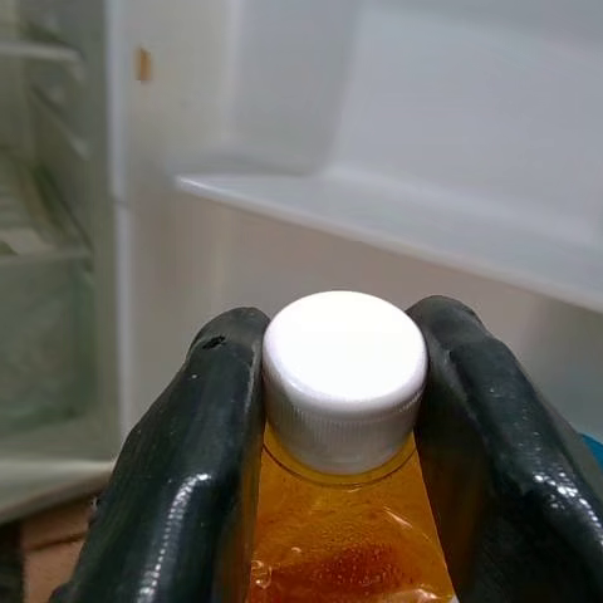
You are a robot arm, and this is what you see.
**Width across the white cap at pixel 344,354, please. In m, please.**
Just about 0.024 m.

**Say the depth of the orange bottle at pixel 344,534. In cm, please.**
That's 9.2 cm.

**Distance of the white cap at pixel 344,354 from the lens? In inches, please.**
Its depth is about 3.1 in.

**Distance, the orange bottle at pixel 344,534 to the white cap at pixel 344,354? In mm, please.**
approx 37 mm

